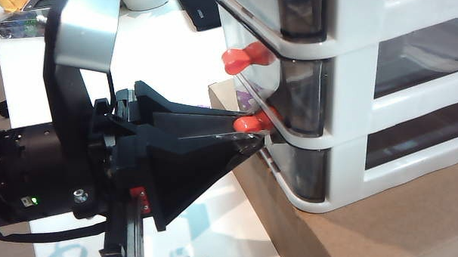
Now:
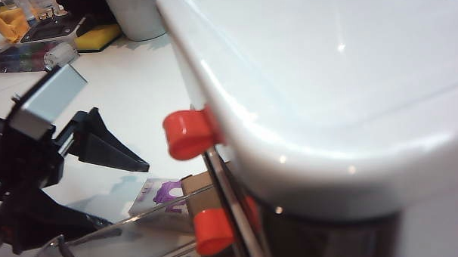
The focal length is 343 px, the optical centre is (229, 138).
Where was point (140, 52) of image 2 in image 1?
[143, 19]
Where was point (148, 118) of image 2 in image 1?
[158, 69]
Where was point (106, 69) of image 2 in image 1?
hidden
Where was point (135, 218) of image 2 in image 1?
hidden
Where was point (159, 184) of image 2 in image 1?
hidden
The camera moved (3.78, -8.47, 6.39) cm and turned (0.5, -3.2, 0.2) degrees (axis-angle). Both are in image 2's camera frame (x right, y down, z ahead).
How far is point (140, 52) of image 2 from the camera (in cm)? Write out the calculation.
Same point in image 1: (143, 19)
Lens distortion: small
With the camera's turn undone = (143, 19) rotated by (-0.5, 3.2, -0.2) degrees = (163, 24)
Parallax in y = 24 - 52 = -28 px
Pixels from centre = 24 - 138 = -114 px
Depth = (focal length * move down - pixels from centre * move ahead) / parallax = (343 * (-8.47) - (-114) * 6.39) / (-28) = (-2905.21 - (-728.46)) / (-28) = -2176.75 / (-28) = 77.7 cm
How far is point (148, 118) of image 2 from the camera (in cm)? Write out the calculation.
Same point in image 1: (158, 69)
Lens distortion: small
With the camera's turn undone = (158, 69) rotated by (-0.5, 3.2, -0.2) degrees = (178, 73)
Parallax in y = 73 - 118 = -45 px
Pixels from centre = 73 - 138 = -65 px
Depth = (focal length * move down - pixels from centre * move ahead) / parallax = (343 * (-8.47) - (-65) * 6.39) / (-45) = (-2905.21 - (-415.35)) / (-45) = -2489.86 / (-45) = 55.3 cm
